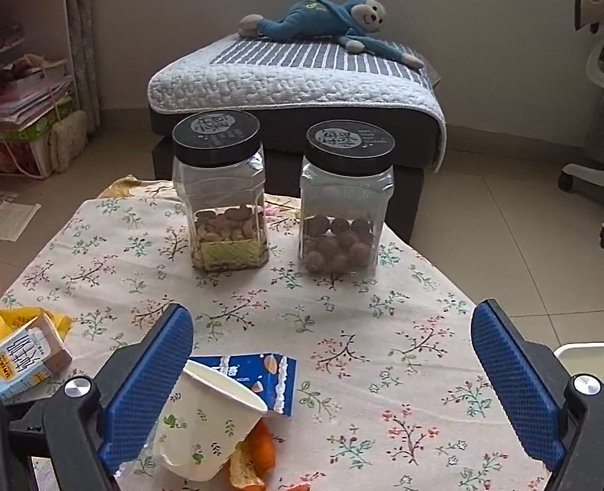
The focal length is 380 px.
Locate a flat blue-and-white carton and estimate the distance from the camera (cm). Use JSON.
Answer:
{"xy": [257, 375], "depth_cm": 30.7}

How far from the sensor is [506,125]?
1186 millimetres

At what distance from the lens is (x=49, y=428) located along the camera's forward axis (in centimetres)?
6.1

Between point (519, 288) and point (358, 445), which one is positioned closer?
point (358, 445)

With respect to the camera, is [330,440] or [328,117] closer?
[330,440]

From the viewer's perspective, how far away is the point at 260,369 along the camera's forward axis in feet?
1.021

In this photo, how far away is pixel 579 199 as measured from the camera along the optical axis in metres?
1.049

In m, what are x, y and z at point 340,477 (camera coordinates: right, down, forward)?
(0.028, 0.192, 0.271)

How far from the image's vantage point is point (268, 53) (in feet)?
2.424

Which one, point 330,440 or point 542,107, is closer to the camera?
point 330,440

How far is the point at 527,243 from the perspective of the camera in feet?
2.912

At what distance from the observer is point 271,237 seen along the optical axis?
489 mm

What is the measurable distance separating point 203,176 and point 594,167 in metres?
1.471

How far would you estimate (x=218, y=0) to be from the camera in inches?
39.45

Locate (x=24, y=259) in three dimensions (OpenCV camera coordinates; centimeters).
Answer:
(-72.2, 5.6, 79.7)

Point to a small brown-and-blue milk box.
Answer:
(16, 357)

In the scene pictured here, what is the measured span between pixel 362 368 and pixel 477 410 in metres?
0.120

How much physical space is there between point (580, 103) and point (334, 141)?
130.0 cm

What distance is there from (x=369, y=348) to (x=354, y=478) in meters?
0.137

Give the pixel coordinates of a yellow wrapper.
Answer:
(7,323)
